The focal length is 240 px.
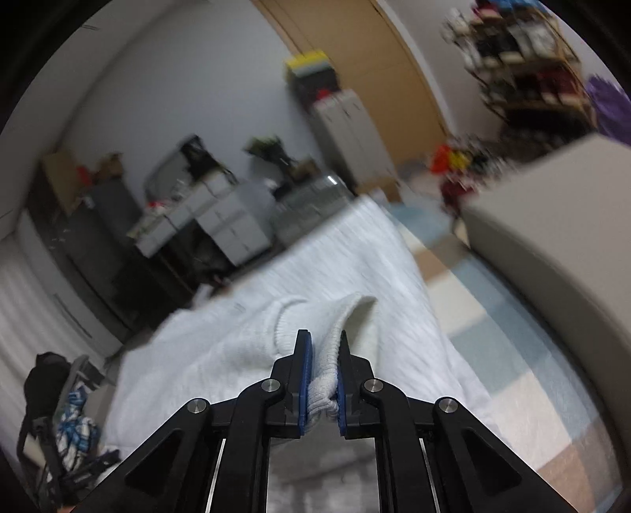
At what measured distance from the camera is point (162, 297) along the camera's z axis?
5.734 ft

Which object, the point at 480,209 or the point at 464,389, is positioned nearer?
the point at 464,389

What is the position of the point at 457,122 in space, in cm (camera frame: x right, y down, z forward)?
(115.4, -128.3, 153.9)

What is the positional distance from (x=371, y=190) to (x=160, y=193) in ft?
5.838

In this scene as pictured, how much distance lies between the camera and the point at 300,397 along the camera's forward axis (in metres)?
0.080

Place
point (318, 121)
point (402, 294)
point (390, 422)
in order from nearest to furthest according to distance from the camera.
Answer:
point (390, 422), point (402, 294), point (318, 121)

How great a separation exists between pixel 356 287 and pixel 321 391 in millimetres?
111

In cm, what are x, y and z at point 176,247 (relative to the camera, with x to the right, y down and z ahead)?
(-130.5, -22.9, 190.4)

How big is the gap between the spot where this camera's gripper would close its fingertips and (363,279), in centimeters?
8.4

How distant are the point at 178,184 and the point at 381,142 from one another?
1.491 m

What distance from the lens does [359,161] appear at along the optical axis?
1377mm

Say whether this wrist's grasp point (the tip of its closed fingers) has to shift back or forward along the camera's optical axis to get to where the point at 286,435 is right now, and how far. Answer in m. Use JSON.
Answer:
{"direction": "back", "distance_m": 0.062}

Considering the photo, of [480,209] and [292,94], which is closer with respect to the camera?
[480,209]

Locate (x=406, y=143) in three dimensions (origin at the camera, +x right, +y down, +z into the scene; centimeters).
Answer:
(71.3, -109.4, 176.0)

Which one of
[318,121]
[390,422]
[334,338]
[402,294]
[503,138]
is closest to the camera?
[390,422]

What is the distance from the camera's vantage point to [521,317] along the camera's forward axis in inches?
5.44

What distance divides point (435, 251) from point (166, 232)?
5.876 feet

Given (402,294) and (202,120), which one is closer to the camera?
(402,294)

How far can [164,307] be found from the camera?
70.80 inches

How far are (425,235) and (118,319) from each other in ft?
9.759

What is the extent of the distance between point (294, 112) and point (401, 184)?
100.3 cm

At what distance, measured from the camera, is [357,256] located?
214mm

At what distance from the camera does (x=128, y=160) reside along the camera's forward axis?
1560mm

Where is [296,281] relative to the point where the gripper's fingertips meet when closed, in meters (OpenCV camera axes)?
(-0.026, -0.028, 0.102)

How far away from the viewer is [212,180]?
1.416 meters

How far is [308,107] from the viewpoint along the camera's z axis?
1440 mm

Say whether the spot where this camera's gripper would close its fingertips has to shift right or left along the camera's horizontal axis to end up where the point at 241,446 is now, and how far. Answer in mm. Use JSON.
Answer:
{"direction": "left", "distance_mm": 24}
